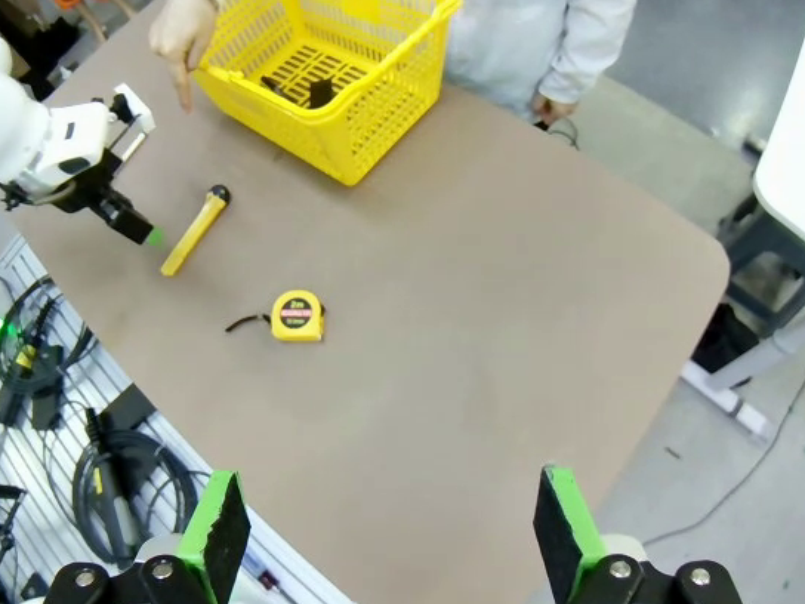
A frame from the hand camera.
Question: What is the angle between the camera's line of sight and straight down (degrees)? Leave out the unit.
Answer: 22

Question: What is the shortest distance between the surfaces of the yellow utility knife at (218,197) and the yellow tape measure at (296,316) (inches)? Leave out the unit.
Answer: 4.6

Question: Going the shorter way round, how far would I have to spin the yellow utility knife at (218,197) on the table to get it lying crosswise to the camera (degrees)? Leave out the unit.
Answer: 60

